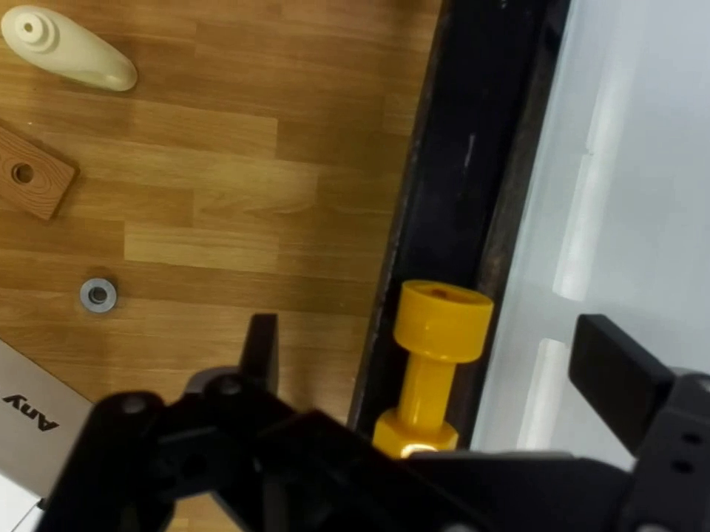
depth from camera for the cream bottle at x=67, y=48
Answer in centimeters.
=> About 27.9 centimeters.
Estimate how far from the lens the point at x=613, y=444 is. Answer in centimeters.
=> About 19.6 centimeters.
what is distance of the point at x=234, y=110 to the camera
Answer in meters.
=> About 0.376 meters.
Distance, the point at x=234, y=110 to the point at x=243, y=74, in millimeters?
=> About 25 millimeters.
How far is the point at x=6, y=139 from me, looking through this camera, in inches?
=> About 13.6 inches.
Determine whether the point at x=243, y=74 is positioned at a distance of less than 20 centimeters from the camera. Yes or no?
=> No.
